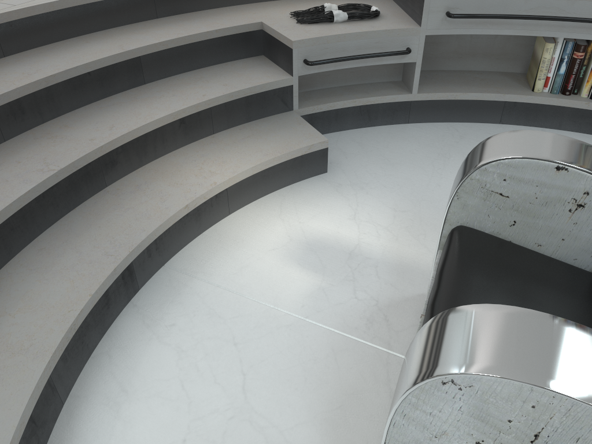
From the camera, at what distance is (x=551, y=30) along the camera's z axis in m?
2.48

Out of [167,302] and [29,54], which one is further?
[29,54]

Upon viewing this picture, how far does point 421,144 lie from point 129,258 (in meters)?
1.59

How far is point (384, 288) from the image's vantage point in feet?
5.87

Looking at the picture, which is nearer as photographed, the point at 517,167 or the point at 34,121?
the point at 517,167

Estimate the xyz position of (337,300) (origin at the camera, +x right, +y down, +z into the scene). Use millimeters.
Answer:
(143, 319, 1744)

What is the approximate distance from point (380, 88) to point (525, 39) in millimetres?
864

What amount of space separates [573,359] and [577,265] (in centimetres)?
67

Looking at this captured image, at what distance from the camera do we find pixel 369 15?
8.55 feet

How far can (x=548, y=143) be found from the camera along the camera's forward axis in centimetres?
127

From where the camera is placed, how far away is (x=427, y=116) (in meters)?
2.80

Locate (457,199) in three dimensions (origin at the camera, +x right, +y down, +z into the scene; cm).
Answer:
(43, -2, 136)

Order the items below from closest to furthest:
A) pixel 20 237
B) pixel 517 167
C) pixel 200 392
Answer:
pixel 517 167
pixel 200 392
pixel 20 237

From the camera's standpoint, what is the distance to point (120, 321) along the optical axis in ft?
5.50

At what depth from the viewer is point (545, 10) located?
244 cm

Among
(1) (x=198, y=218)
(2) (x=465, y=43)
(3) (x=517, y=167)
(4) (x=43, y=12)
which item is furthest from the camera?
(2) (x=465, y=43)

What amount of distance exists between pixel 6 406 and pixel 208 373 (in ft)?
1.71

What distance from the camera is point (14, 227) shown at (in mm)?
1654

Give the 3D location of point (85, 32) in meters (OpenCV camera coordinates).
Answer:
(-1.00, -0.83, 2.44)

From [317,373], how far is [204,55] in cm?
168

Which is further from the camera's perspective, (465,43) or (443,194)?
(465,43)

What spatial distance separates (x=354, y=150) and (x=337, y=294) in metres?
1.01

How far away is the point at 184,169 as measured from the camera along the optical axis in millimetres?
2107
